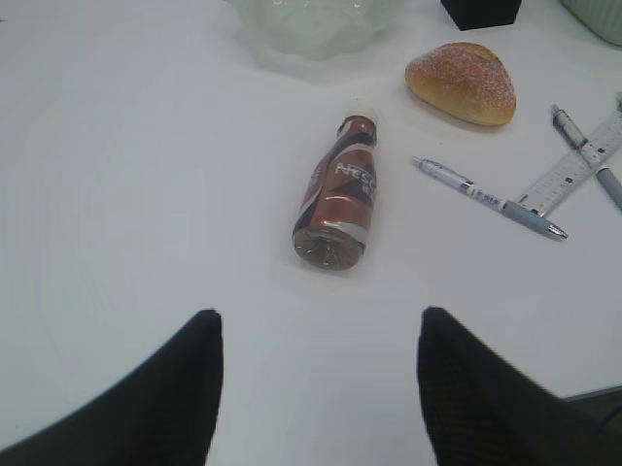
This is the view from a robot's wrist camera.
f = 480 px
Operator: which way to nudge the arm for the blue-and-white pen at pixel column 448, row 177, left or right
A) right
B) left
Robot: A
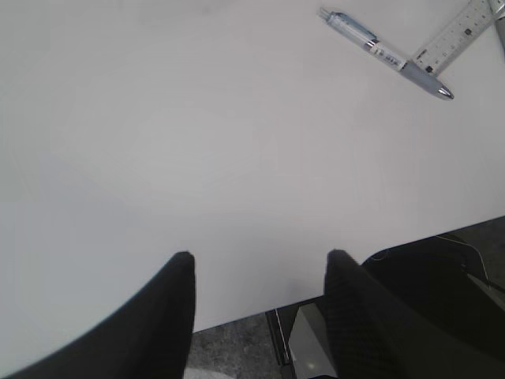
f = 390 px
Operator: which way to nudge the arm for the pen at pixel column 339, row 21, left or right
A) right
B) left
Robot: A
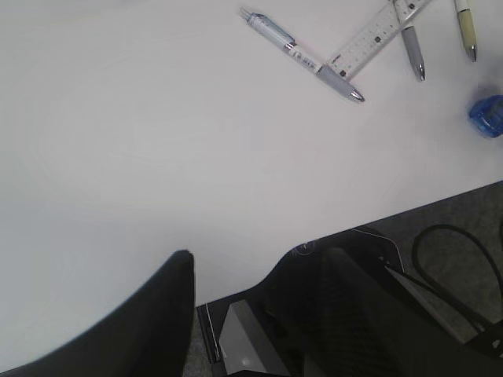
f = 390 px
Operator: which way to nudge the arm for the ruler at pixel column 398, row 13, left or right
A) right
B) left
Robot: A
